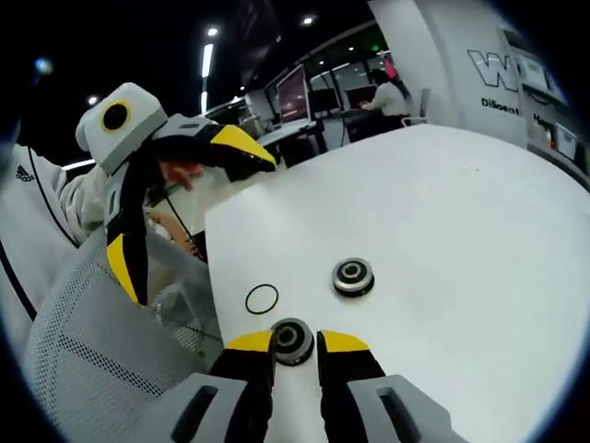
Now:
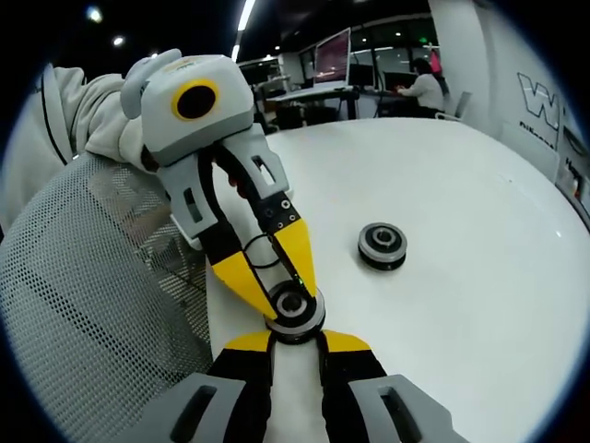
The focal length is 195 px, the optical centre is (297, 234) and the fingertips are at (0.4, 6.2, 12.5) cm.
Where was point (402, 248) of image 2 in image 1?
[368, 275]
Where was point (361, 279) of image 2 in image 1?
[341, 307]
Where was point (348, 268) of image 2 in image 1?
[330, 300]
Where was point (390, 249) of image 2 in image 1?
[359, 278]
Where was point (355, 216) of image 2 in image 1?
[329, 253]
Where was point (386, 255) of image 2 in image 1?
[357, 284]
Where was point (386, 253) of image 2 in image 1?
[356, 282]
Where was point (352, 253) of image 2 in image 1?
[330, 289]
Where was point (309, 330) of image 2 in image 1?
[304, 352]
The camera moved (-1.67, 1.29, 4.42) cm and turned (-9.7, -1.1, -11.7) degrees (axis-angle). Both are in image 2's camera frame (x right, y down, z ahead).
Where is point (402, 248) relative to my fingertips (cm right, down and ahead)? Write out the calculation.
Match in image 1: (368, 275)
Lens distortion: too large to triangulate
Estimated depth ≈ 13.8 cm
Right of the camera ≈ 8.3 cm
Down from the camera ≈ 1.1 cm
From the fingertips = (right, down, depth) − fingertips = (8.3, 1.1, 13.8) − (0.4, 6.2, 12.5) = (7.9, -5.1, 1.3) cm
Between the fingers? no
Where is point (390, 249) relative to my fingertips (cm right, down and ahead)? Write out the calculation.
Match in image 1: (359, 278)
Lens distortion: too large to triangulate
Estimated depth ≈ 14.0 cm
Right of the camera ≈ 7.2 cm
Down from the camera ≈ 1.2 cm
From the fingertips = (right, down, depth) − fingertips = (7.2, 1.2, 14.0) − (0.4, 6.2, 12.5) = (6.8, -5.0, 1.5) cm
Between the fingers? no
